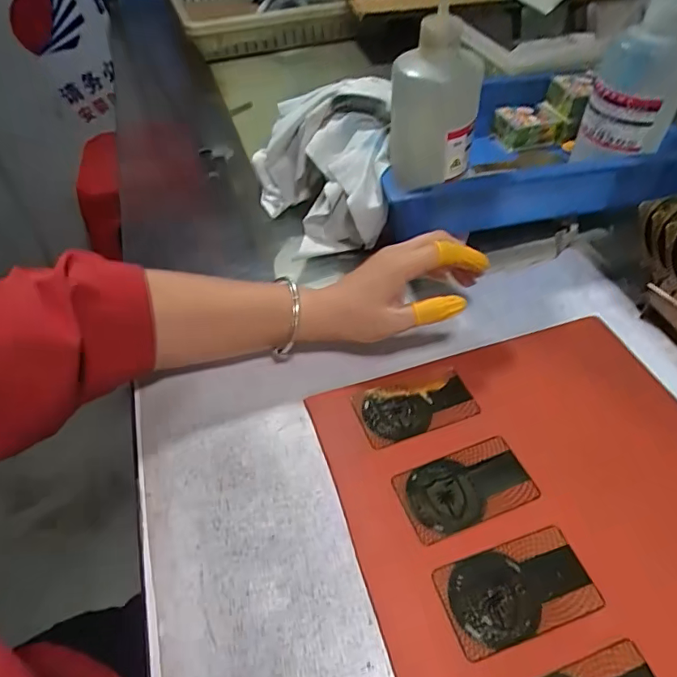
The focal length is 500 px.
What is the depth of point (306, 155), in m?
0.443
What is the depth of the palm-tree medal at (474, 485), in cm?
32.4
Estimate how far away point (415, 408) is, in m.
0.366
